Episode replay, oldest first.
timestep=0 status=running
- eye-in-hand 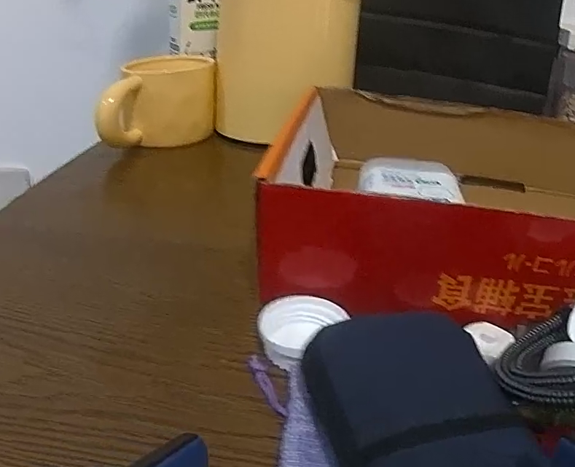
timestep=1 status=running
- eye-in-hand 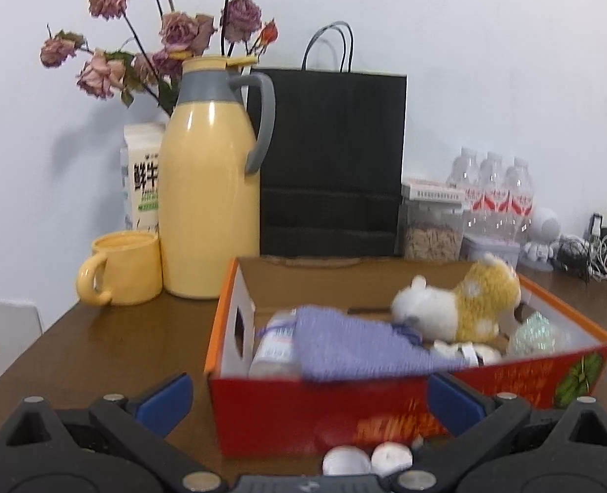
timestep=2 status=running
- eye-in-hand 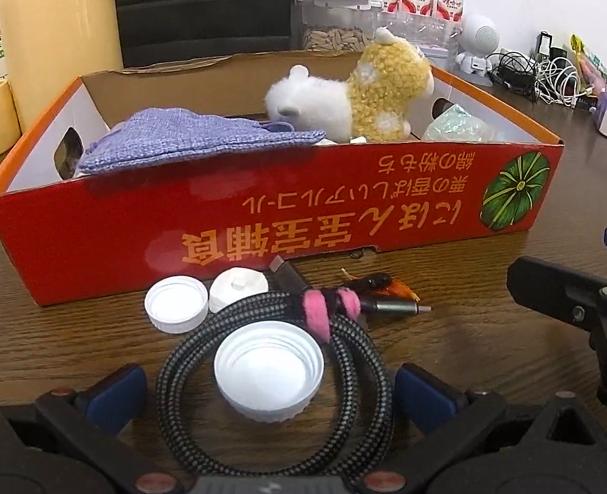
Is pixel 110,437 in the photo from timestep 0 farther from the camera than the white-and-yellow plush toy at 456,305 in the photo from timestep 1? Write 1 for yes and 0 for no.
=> 0
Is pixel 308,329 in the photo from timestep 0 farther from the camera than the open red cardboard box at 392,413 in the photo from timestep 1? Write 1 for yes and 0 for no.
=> 1
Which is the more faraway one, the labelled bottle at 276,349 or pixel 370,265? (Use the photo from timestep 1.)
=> pixel 370,265
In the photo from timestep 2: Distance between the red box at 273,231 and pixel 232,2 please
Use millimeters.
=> 419
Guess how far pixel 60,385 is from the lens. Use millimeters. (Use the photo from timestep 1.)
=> 262
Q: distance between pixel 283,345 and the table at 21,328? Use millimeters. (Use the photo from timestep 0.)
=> 148
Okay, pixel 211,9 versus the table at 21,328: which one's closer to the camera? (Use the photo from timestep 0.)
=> table at 21,328
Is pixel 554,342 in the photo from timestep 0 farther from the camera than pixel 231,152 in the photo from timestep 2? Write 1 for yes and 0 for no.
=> 1
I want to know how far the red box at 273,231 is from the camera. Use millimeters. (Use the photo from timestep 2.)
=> 186
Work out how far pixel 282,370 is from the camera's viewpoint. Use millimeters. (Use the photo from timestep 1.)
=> 249
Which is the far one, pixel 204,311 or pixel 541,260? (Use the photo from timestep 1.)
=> pixel 541,260
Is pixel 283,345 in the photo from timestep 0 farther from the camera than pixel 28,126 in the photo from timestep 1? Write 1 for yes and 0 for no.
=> 0
